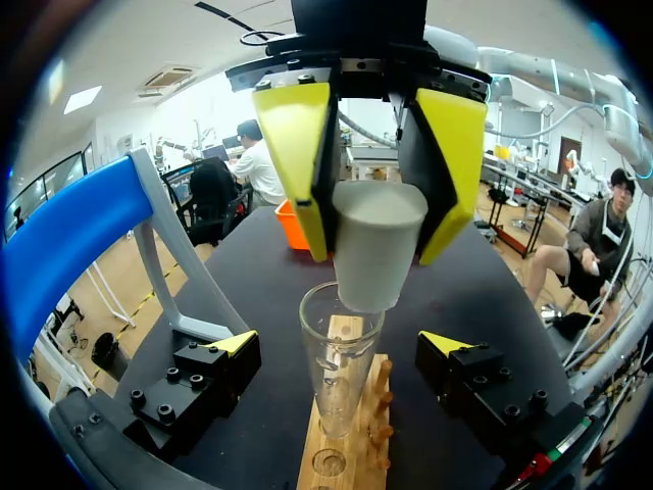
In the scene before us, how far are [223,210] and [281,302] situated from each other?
3.710 feet

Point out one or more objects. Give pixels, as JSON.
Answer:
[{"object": "pale stopper", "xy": [374, 251]}, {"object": "test tube", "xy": [340, 358]}]

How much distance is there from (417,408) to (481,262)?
1.148 ft

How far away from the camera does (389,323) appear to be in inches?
11.59

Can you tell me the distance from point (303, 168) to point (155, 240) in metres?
3.395

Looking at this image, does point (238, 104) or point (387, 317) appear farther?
point (238, 104)

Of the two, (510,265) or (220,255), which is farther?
(510,265)

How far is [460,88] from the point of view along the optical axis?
0.070 m

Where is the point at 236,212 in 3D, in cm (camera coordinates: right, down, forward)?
(-63.6, -26.8, 125.0)

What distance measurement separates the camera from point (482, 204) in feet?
9.379

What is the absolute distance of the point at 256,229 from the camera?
0.556 m

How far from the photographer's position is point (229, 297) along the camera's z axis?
34.2 centimetres

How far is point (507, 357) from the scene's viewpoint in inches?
8.26

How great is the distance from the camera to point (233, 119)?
449.6 centimetres

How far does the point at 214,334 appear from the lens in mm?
259

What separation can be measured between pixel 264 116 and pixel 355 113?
17.080 feet

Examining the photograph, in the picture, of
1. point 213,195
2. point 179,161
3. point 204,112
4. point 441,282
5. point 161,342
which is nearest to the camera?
point 161,342

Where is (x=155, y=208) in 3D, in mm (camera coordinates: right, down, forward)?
(-169, -43, 146)
